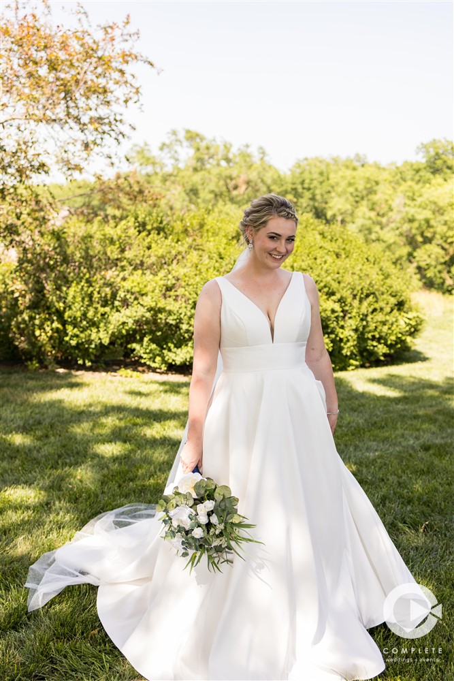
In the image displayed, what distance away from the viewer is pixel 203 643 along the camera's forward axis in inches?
108

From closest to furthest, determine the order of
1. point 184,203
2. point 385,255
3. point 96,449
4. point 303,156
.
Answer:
point 96,449
point 385,255
point 184,203
point 303,156

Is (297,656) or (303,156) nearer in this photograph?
(297,656)

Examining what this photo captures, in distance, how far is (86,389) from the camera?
328 inches

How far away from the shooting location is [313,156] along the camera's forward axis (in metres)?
46.3

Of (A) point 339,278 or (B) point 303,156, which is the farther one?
(B) point 303,156

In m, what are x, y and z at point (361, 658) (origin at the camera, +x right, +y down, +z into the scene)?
(0.66, 1.55, 2.69)

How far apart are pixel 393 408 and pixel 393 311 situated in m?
3.71

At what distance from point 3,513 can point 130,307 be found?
17.7 feet

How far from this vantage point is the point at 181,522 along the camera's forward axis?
2.52m

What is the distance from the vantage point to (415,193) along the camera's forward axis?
1249 inches

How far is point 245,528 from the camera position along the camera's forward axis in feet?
8.56

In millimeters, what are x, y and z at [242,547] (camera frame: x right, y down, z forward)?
(80, 1054, 2812)

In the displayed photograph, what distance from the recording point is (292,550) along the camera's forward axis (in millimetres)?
2809

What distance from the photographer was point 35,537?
399cm

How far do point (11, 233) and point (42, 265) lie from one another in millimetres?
698

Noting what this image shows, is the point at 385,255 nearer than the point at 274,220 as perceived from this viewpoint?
No

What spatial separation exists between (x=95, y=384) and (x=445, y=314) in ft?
44.0

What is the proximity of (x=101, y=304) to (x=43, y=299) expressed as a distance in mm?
989

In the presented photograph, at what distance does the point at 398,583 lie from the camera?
10.4ft

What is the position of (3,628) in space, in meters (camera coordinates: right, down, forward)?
(-1.24, 1.59, 3.06)

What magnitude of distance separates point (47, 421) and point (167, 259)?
411cm

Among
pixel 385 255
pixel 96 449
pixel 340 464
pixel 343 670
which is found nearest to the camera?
pixel 343 670
